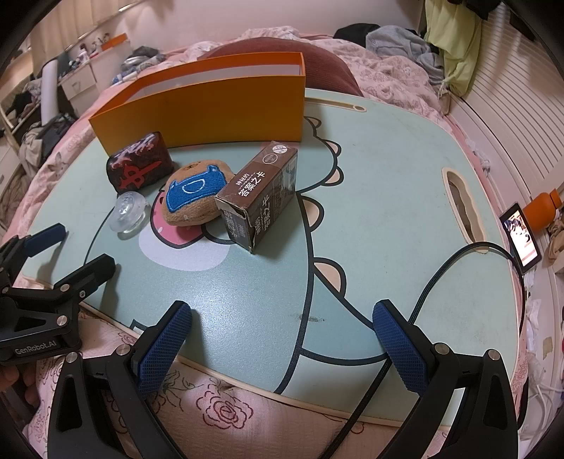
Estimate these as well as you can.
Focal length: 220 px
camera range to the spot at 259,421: 7.2 cm.
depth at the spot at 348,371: 9.5 cm.
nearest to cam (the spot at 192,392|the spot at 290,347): The spot at 192,392.
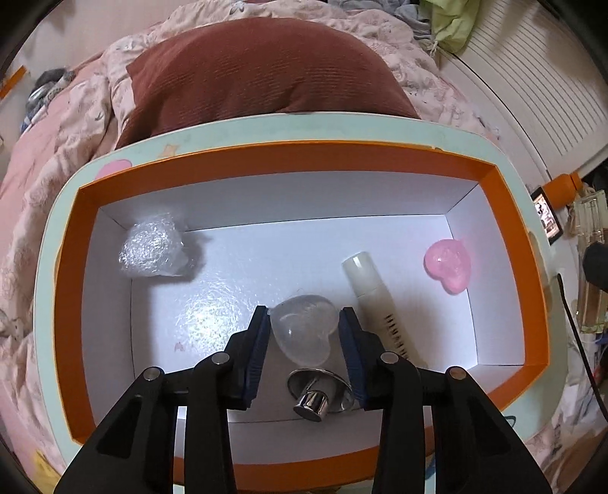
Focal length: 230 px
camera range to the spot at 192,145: 17.0 cm.
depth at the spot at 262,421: 10.8 cm.
